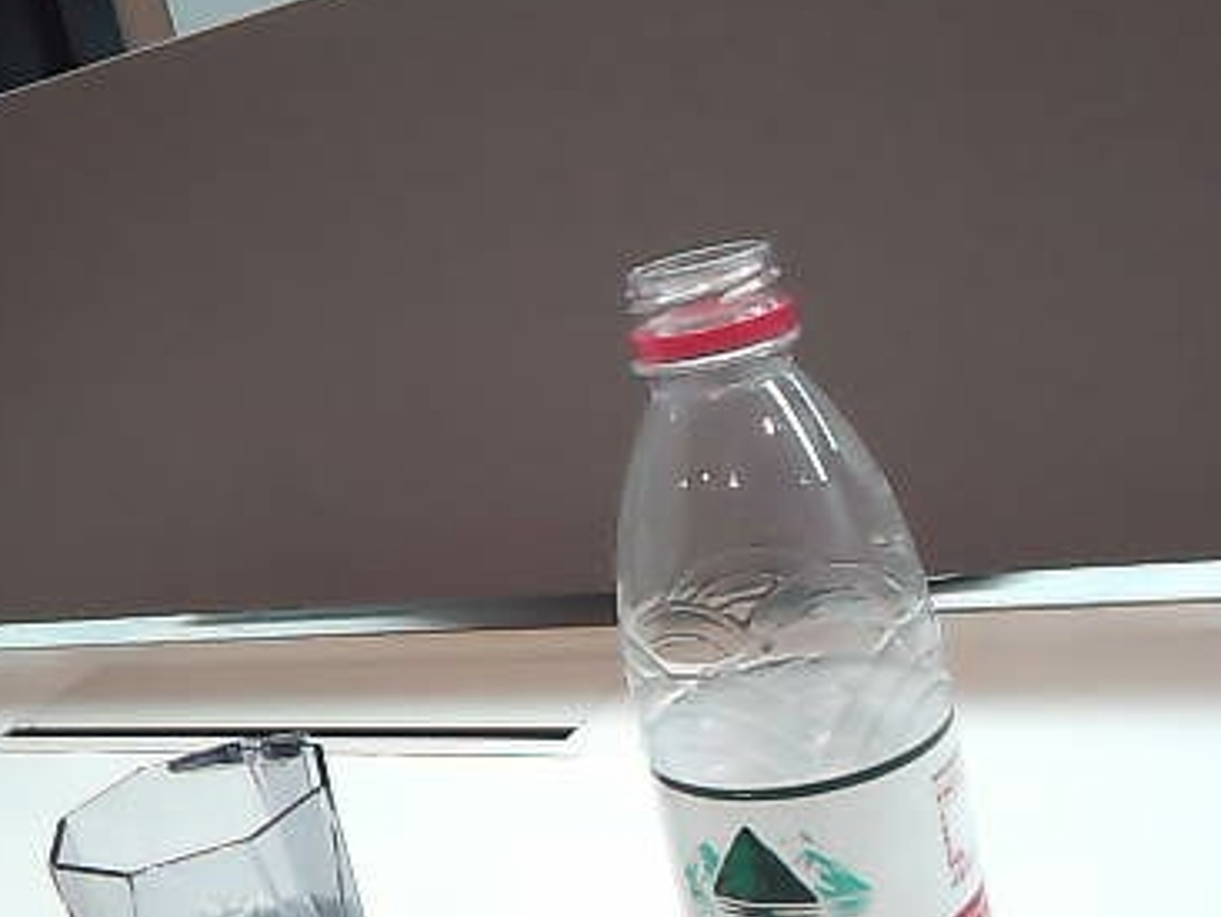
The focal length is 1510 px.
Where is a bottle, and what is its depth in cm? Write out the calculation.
Position in the image: (778, 635)
Endpoints: (668, 828), (957, 759)
Size in the image = √((957 - 668)² + (828 - 759)²) = 297 px
Real size ≈ 5.8 cm
Depth = focal length · real size / size in the image = 1510 · 5.8 / 297 = 29.5 cm
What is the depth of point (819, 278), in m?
0.66
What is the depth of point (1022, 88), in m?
0.59
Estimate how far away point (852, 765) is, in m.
0.28
